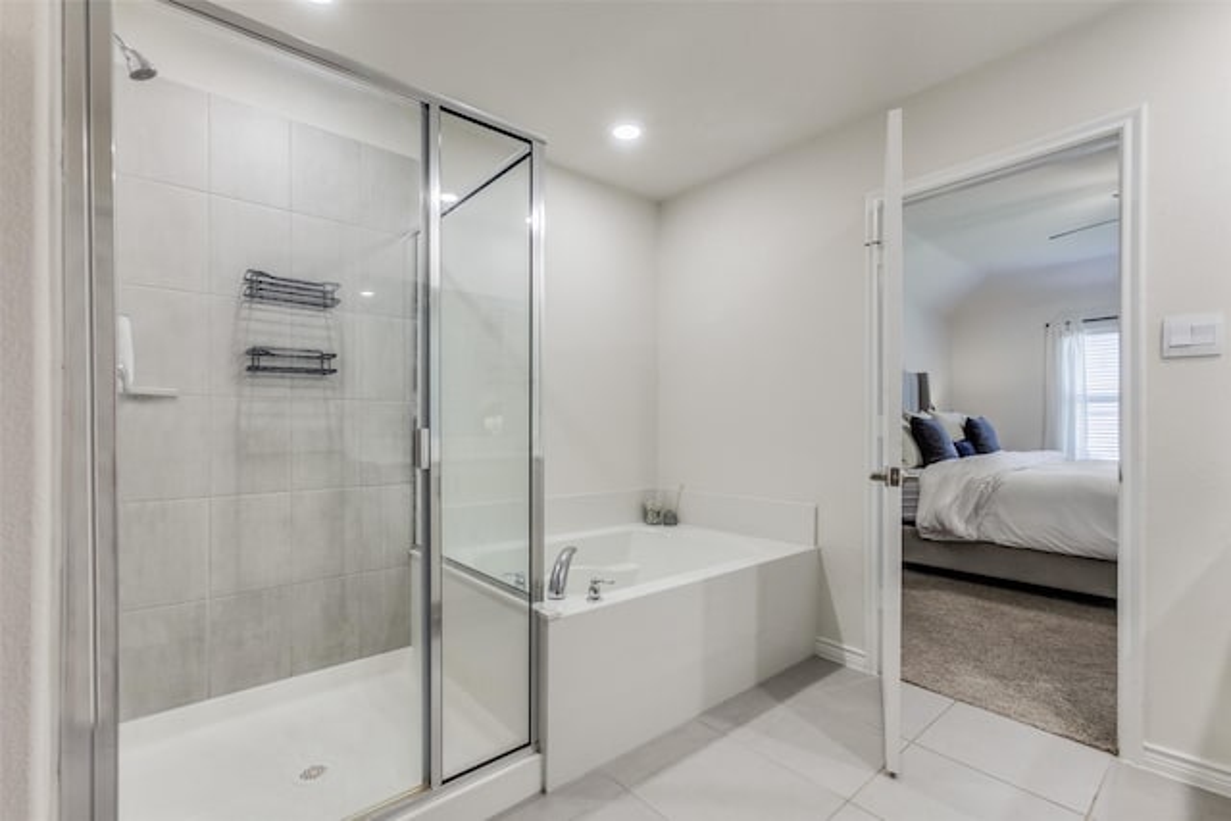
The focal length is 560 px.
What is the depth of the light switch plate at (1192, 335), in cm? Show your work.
Edges: (1161, 336), (1224, 337)
Actual span ≈ 18.7 cm
Span in the image = sqrt((1224 - 1161)^2 + (337 - 336)^2) = 63 px
Distance = focal length * actual span / span in the image = 560 * 18.7 / 63 = 166.2 cm
